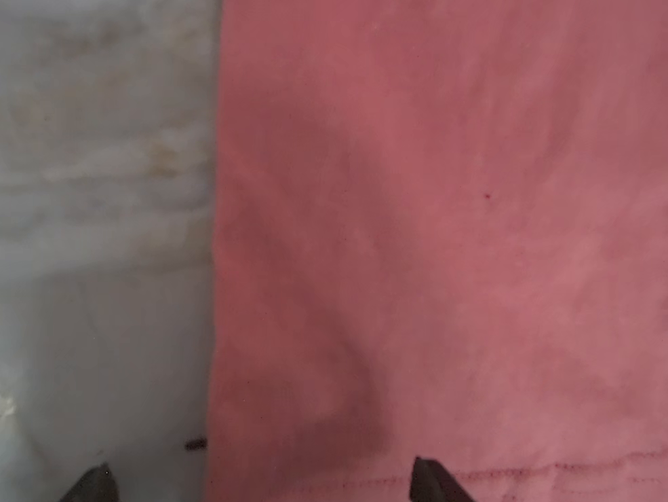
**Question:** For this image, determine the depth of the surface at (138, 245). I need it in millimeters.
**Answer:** 88 millimeters

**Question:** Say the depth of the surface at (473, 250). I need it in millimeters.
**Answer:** 116 millimeters

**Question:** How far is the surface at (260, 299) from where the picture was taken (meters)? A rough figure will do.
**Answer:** 0.10 meters

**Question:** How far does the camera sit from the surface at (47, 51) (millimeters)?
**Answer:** 77 millimeters

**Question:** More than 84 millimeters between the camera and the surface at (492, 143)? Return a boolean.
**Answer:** True

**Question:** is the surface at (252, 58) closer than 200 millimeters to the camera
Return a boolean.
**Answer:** True

